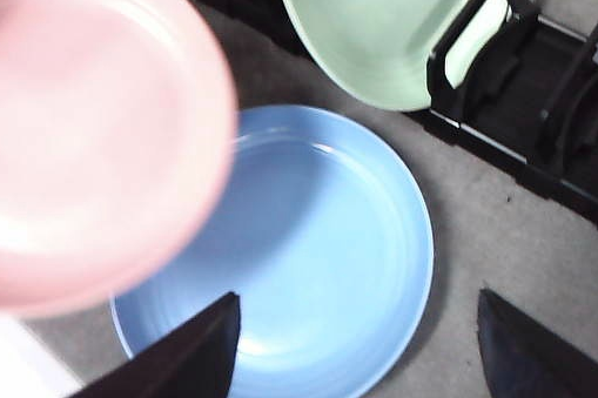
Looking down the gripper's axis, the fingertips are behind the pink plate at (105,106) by 18.9 cm.
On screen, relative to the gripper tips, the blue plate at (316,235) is higher.
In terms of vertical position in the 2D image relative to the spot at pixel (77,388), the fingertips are further up.
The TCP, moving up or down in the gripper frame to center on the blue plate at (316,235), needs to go 8.5 cm down.
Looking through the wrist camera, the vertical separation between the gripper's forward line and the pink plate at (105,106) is 0.4 cm up.
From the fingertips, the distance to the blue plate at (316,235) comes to 22.2 cm.
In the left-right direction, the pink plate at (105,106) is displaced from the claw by 14.1 cm left.
